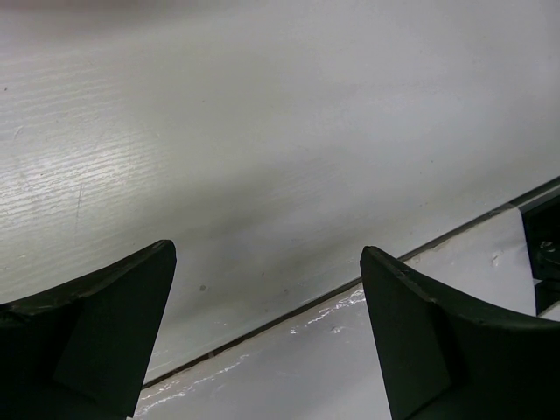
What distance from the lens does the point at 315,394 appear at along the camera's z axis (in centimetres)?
26.5

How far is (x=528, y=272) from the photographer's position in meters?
0.34

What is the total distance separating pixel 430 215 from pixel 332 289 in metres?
0.11

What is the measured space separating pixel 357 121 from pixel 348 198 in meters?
0.06

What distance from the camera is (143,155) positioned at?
0.22 metres

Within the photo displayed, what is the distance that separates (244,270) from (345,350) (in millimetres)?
107

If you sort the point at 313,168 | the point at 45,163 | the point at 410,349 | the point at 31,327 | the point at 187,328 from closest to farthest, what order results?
the point at 31,327 < the point at 410,349 < the point at 45,163 < the point at 187,328 < the point at 313,168

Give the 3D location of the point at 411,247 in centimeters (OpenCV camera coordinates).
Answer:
(11.2, 2.9, 29.2)

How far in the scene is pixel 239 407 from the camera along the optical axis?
0.24m

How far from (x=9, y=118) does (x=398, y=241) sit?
281 mm

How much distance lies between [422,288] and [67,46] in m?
0.23

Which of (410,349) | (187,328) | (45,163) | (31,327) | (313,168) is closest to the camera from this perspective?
(31,327)

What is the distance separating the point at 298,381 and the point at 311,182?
0.496 ft

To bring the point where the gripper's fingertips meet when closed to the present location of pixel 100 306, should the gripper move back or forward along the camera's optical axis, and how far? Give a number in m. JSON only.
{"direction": "back", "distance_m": 0.059}

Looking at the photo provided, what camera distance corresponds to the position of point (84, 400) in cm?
8.5

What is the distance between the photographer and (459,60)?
30.0cm

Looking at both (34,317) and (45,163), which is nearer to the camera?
(34,317)

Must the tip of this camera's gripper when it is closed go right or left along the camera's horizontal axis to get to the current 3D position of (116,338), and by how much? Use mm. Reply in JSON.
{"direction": "left", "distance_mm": 42}

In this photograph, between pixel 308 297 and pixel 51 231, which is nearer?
pixel 51 231

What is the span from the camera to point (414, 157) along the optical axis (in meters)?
0.29

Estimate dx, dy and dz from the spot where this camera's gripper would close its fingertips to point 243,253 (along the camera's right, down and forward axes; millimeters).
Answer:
(-20, 12, 93)

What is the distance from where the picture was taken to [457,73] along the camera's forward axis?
30.0cm

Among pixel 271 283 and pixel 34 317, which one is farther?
pixel 271 283

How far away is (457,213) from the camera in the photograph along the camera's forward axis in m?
0.31

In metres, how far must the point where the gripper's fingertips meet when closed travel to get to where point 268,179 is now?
0.10

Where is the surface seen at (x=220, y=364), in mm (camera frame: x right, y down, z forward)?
(-42, 105, 239)

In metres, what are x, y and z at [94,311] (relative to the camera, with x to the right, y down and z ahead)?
(-0.048, 0.025, 0.088)
